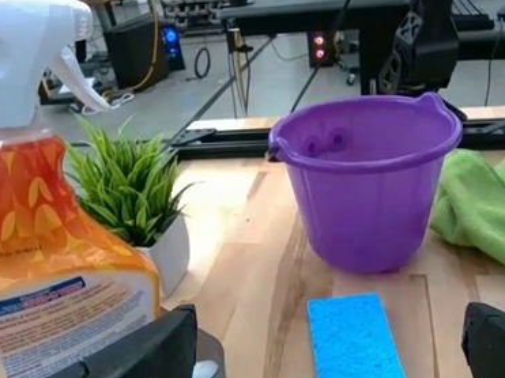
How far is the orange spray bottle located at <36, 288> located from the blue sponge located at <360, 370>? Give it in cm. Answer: around 21.4 cm
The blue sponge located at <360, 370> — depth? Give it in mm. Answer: around 318 mm
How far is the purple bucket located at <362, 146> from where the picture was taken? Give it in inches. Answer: around 18.5 in
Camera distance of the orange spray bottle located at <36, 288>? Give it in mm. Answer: around 210 mm
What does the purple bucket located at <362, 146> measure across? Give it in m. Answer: around 0.139 m
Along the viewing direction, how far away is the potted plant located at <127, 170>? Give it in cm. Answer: around 37.1 cm
